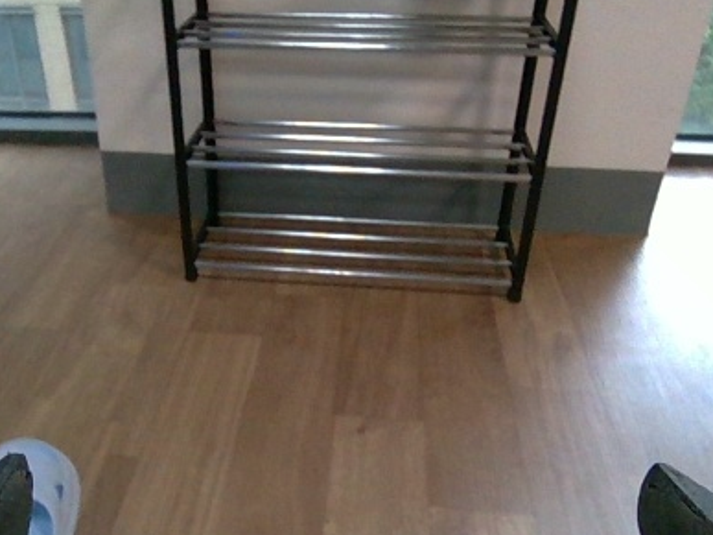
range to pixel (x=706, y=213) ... 1.419 m
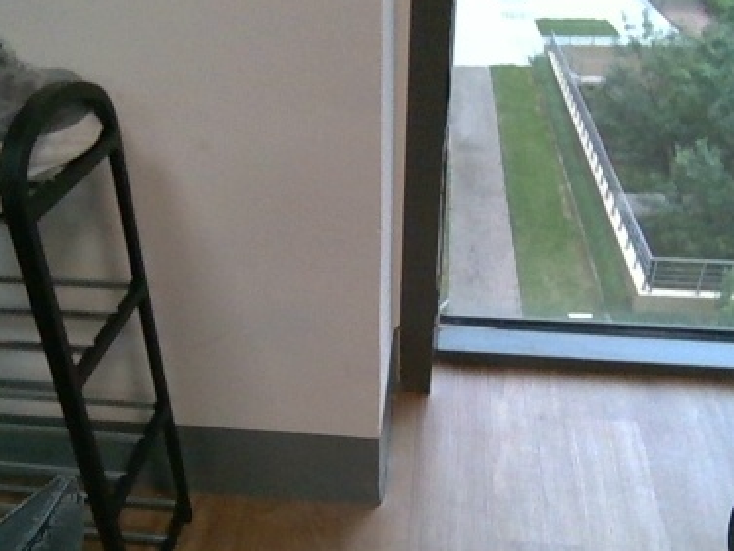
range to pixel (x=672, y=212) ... 1.195 m
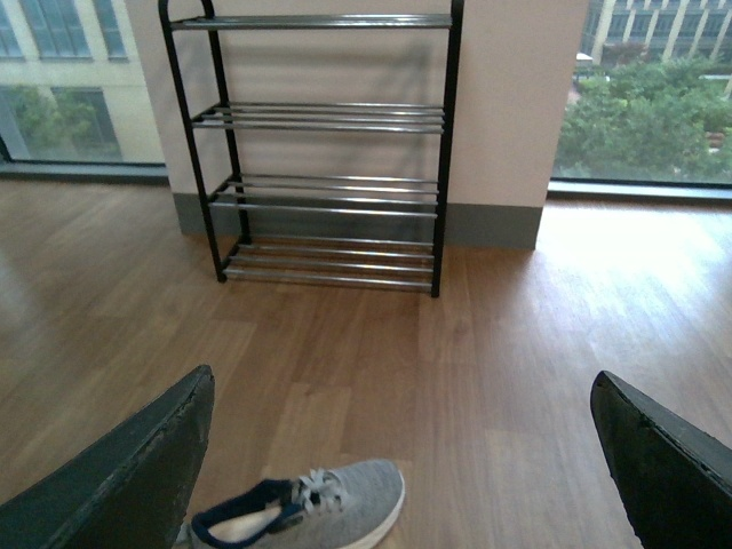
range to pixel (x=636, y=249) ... 1.211 m
